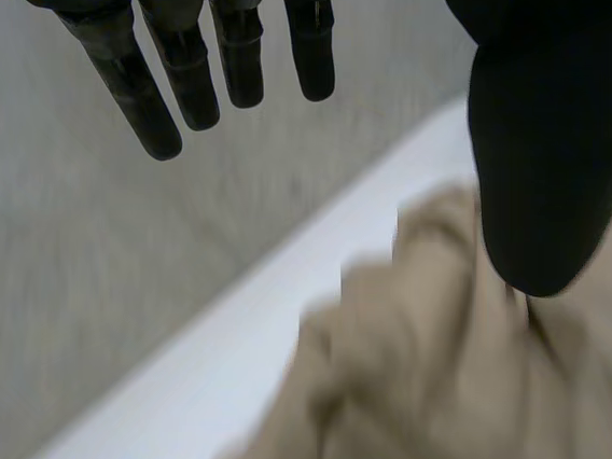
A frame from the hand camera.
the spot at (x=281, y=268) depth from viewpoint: 695 mm
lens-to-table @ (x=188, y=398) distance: 529 mm
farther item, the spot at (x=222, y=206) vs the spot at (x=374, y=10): The spot at (x=374, y=10)
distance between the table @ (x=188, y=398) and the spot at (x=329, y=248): 296 mm
